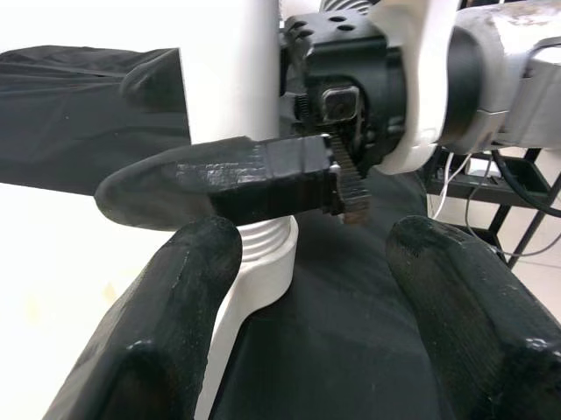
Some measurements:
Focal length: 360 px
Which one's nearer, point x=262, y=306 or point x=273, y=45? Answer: point x=273, y=45
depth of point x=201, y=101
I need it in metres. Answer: 0.141
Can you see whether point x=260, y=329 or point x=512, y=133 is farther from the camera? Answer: point x=260, y=329
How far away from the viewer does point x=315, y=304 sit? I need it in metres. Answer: 0.223
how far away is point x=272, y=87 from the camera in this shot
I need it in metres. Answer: 0.141
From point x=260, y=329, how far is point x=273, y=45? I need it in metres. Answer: 0.154
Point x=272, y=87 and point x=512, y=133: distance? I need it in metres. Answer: 0.095
